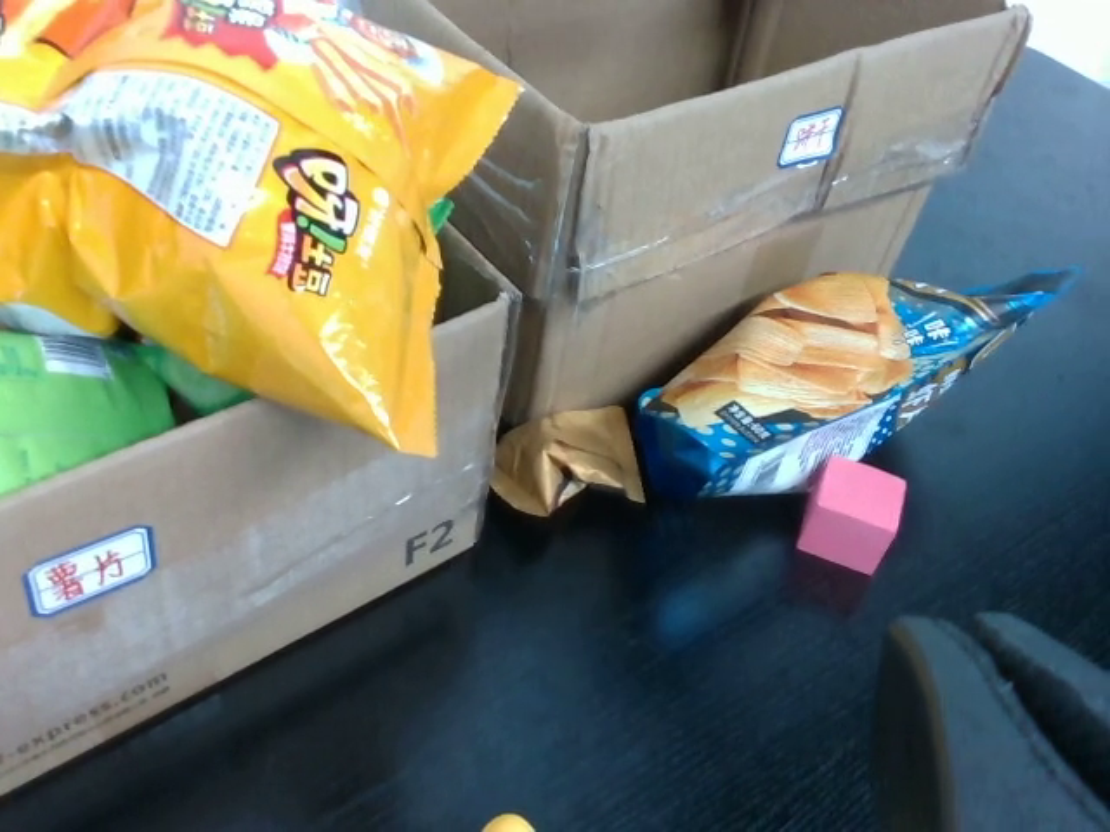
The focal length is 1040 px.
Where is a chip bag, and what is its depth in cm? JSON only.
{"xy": [842, 356], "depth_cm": 51.9}
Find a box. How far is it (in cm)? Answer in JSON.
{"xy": [240, 529], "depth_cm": 37.1}
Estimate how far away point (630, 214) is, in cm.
45.8
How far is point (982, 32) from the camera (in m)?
0.535
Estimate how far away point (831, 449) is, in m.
0.523
